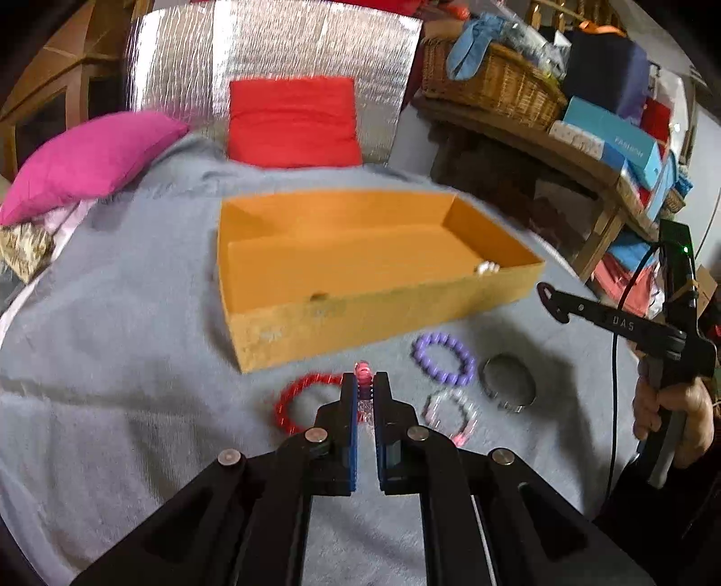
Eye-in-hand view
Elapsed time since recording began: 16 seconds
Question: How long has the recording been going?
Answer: The recording has been going for 16 seconds.

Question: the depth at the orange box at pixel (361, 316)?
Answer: around 0.209 meters

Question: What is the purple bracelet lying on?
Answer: A grey cloth

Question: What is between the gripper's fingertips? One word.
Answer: Beads

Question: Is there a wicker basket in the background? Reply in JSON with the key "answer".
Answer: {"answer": "yes"}

